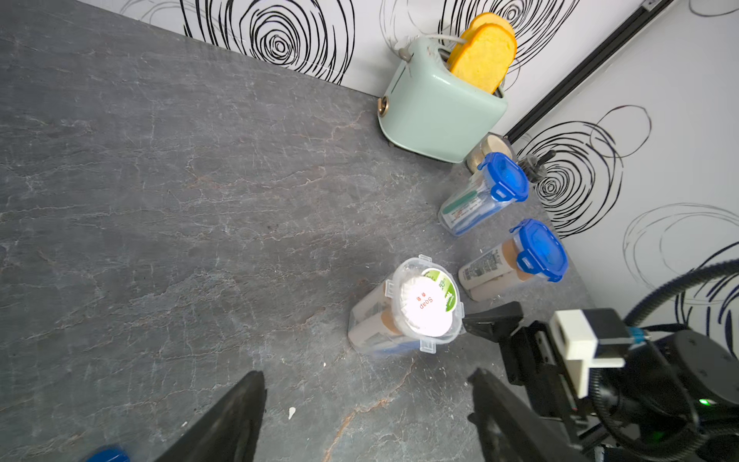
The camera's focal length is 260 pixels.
> Whether the container at (529, 257) is to the gripper's right. Yes or no?
yes
> how much further does the gripper need to advance to be level with the container at (529, 257)
Give it in cm.
23.9 cm
